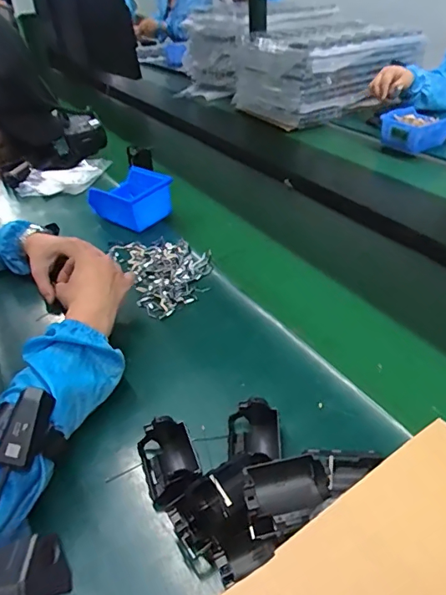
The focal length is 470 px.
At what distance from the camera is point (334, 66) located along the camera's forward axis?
1.29 metres

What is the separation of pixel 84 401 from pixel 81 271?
171mm

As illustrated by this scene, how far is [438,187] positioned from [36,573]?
114.9cm

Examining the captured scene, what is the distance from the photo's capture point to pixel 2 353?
63.3cm

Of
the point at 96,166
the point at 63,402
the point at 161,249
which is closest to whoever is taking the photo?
the point at 63,402

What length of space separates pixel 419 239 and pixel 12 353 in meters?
0.66

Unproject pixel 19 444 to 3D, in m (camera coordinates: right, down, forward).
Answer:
(-0.181, 0.131, 0.421)

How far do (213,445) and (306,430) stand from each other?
102mm

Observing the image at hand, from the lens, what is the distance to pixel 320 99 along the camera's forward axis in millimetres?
1340

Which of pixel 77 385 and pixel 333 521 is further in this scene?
pixel 77 385

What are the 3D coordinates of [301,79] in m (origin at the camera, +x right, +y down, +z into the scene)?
(0.213, -0.589, 1.278)

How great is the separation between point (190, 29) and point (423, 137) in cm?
108.2

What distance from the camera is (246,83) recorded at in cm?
145.8

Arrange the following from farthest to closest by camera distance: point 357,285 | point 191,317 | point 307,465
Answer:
point 357,285
point 191,317
point 307,465

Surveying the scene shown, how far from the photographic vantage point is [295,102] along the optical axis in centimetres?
131.5

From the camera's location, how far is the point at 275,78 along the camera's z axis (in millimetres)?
1333

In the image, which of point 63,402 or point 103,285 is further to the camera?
point 103,285

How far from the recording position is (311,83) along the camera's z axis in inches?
50.85

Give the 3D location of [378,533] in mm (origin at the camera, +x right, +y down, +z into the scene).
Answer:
(107, 162, 325)

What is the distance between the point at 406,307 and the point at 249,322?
0.37 m

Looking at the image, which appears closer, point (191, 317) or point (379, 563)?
point (379, 563)

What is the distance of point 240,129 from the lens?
1.54 metres

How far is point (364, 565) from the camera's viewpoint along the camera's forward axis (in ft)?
1.03
